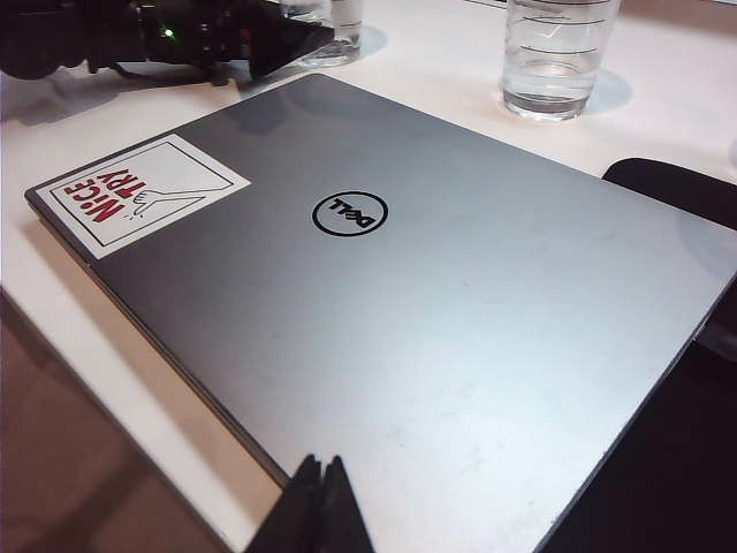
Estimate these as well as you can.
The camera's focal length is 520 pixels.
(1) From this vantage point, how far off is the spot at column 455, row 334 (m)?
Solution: It's about 0.212m away.
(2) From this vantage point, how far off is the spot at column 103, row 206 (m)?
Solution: It's about 0.290m away.
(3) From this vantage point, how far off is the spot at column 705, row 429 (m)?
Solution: It's about 0.197m away.
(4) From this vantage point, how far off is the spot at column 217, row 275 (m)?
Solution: It's about 0.244m away.
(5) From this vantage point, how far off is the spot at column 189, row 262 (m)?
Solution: It's about 0.252m away.
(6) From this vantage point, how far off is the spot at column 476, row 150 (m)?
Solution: It's about 0.318m away.
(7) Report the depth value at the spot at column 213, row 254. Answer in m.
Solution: That's 0.256m.
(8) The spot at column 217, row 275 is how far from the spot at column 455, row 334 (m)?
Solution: That's roughly 0.114m.
